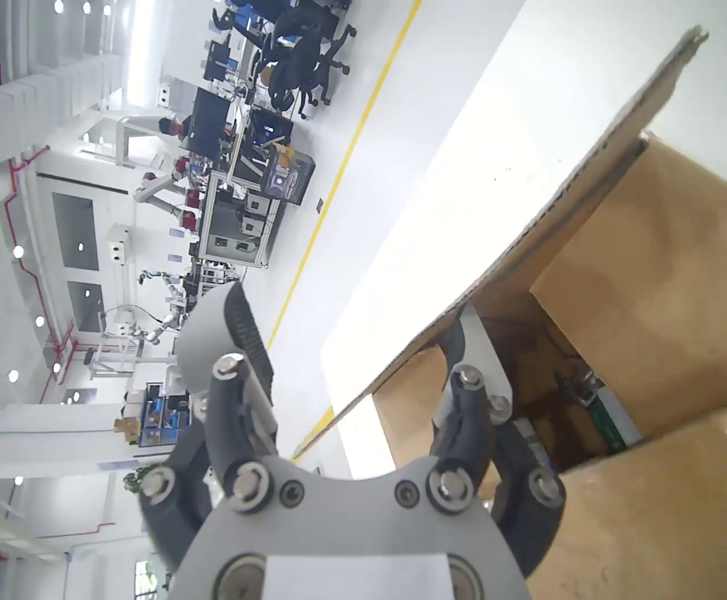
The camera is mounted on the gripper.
### Find the depth of the point at x=503, y=165.
Approximately 37.4 cm.

### Range to the point at x=116, y=357?
Approximately 482.0 cm.

### So how far is the point at x=319, y=446 from the point at x=568, y=267?
Approximately 216.5 cm.

